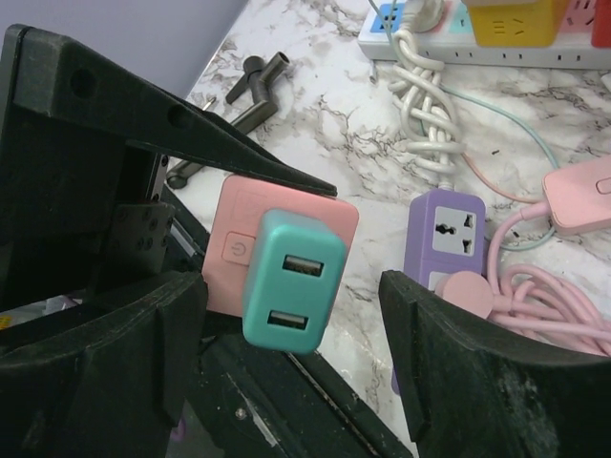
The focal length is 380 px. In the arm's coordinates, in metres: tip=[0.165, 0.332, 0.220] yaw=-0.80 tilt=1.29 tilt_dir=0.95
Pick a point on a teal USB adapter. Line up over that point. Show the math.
Teal USB adapter: at (298, 261)
Where the gripper would land: (292, 280)
Offset right in the image: about 0.021 m
Offset up in the image: about -0.003 m
Image right, in the arm's axes = (cos(yaw), sin(yaw)) = (cos(-0.80), sin(-0.80)) = (0.697, -0.717)
Image up, in the arm's axes = (-sin(yaw), cos(yaw)) = (0.717, 0.697)
Move = offset right * image right + offset up * image up = 0.021 * (0.697, -0.717) + (-0.003) * (0.717, 0.697) = (0.012, -0.017) m
New position = tip + move = (0.165, 0.332) + (0.012, -0.017) = (0.177, 0.315) m
Length of the move = sqrt(0.012^2 + (-0.017)^2) = 0.021 m
Lined up before moving (within 0.02 m)? 0.021 >= 0.02, so no
